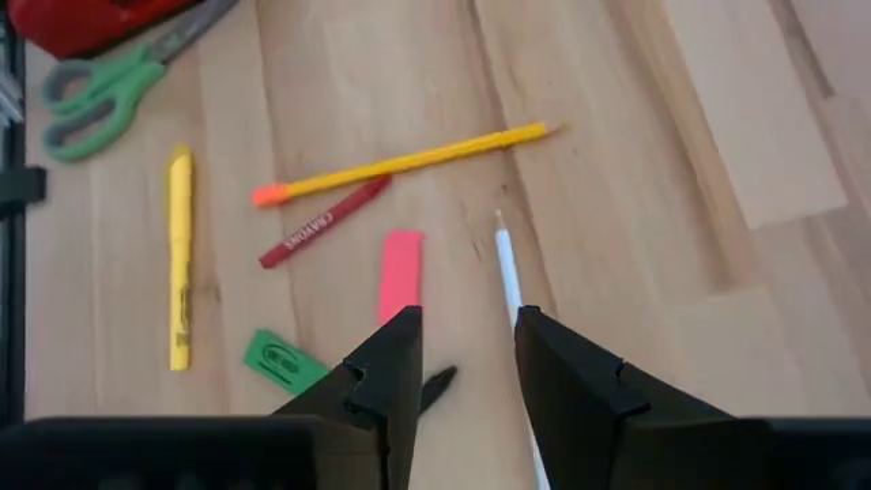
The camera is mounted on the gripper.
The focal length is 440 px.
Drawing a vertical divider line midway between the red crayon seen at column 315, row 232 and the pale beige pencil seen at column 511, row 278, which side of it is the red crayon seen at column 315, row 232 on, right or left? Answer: Left.
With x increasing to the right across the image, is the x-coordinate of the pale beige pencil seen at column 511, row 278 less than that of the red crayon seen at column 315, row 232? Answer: No.
